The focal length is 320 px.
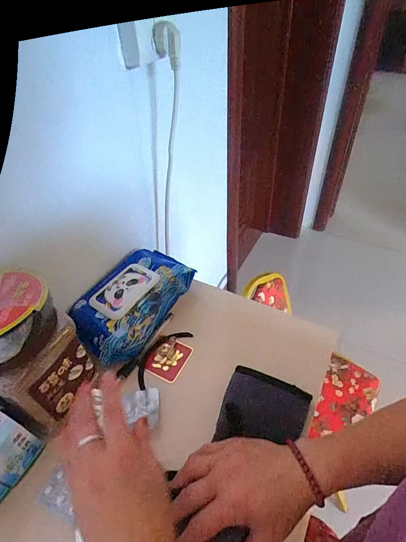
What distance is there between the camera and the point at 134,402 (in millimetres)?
387

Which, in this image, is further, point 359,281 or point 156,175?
point 359,281

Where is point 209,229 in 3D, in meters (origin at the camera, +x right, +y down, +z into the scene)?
(0.019, -0.121, 0.935)

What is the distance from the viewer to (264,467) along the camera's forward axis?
0.936ft

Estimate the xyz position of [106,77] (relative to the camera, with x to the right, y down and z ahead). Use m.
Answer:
(-0.134, -0.268, 0.440)

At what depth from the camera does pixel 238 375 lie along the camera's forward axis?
0.371 meters

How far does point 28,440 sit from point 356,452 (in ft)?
1.061

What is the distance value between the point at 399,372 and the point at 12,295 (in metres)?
1.604

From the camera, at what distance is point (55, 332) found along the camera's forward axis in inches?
12.83

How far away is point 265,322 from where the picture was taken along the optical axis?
471 mm

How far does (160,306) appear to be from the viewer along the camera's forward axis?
1.454ft

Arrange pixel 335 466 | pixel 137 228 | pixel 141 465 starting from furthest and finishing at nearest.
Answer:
pixel 137 228, pixel 335 466, pixel 141 465

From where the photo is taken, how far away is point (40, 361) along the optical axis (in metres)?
0.312

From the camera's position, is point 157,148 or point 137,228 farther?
point 137,228

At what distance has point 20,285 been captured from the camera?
29.3 centimetres

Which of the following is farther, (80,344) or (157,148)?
(157,148)

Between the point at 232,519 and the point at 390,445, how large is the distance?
156 mm

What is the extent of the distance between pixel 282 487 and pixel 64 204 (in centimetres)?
54.3

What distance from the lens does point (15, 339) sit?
0.853ft

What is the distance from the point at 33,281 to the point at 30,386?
0.102m

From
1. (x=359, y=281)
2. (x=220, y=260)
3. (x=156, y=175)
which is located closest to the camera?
(x=156, y=175)

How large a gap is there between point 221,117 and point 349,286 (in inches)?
57.15

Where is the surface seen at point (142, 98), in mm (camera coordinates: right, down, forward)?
(-86, -245, 450)
